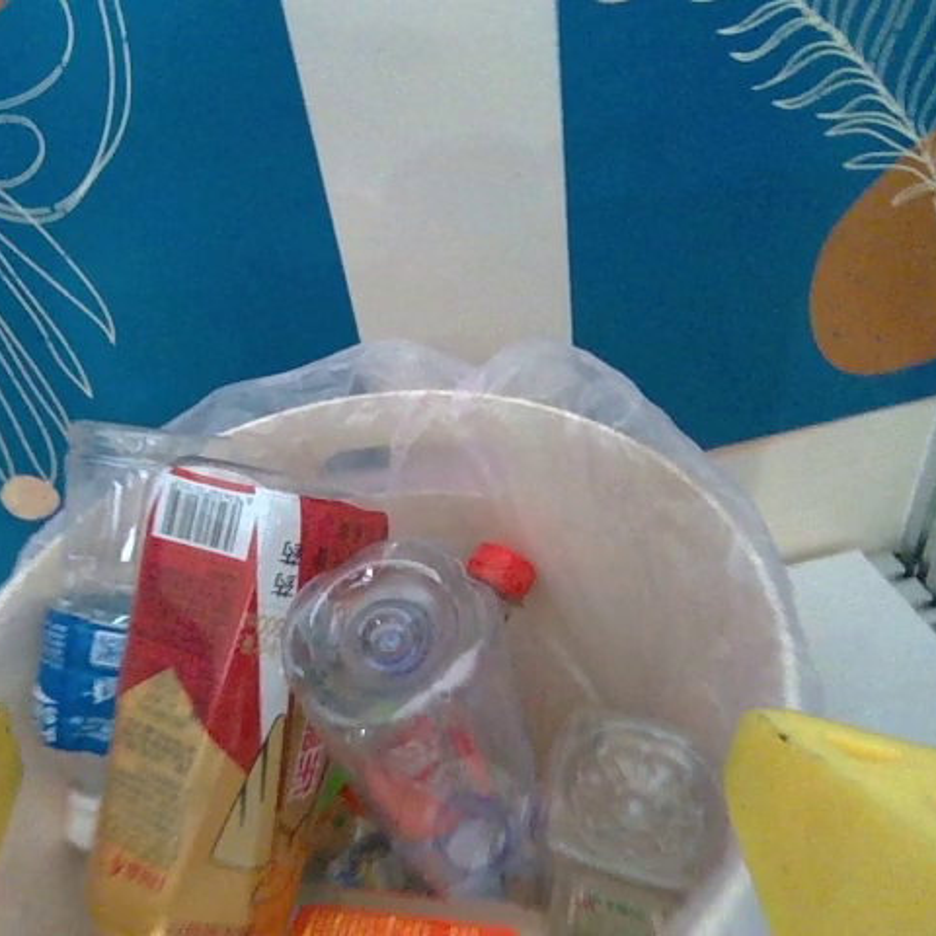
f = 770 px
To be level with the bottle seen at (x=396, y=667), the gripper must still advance 78 millimetres.
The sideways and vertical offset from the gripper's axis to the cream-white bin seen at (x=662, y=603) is 120 millimetres right and 118 millimetres down.
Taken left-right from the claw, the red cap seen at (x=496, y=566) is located 59 millimetres right.
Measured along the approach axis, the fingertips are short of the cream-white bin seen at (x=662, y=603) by 187 millimetres.
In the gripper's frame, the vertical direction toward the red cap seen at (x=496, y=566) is down.
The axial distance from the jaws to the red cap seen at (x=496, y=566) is 227 millimetres.
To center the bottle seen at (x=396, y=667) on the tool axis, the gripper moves 7 millimetres right and 57 millimetres down.
